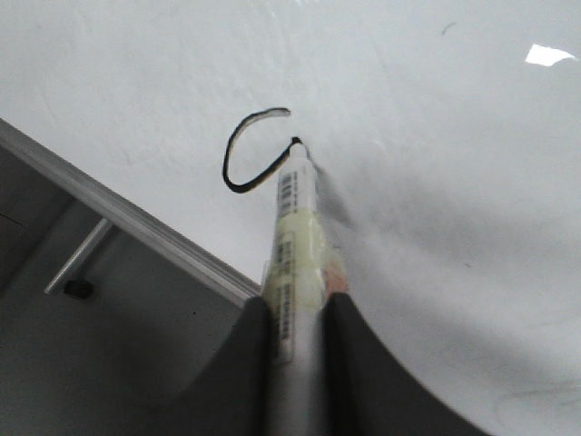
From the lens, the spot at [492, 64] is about 134 millimetres away.
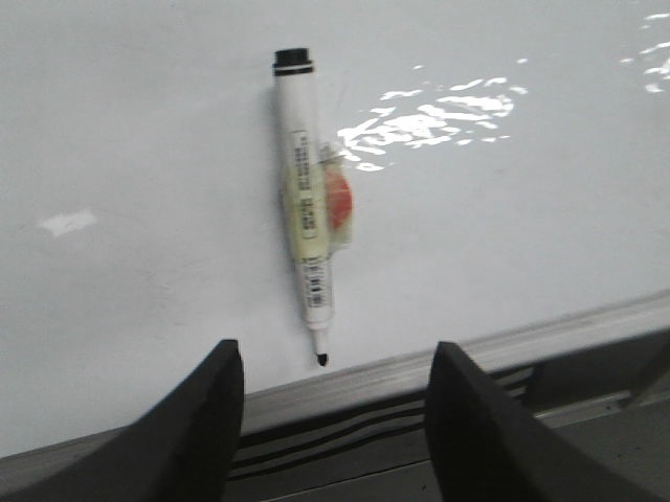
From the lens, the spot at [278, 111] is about 195 millimetres away.
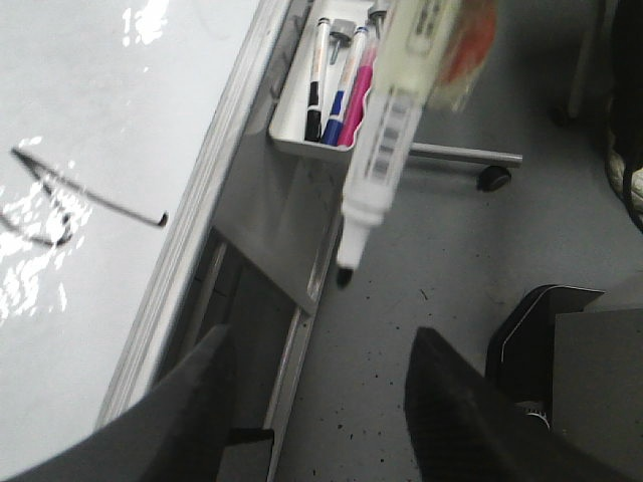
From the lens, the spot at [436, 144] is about 1198 millimetres away.
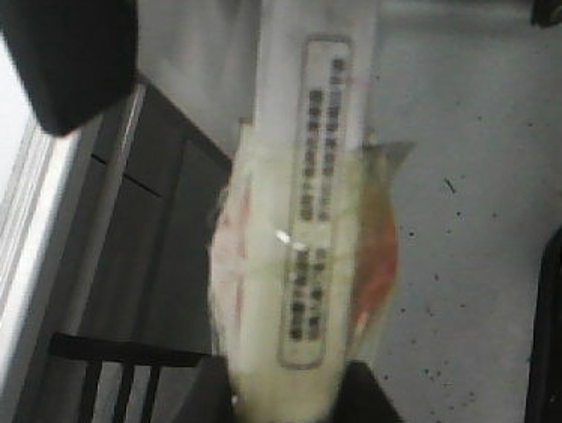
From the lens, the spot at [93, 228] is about 397 millimetres away.
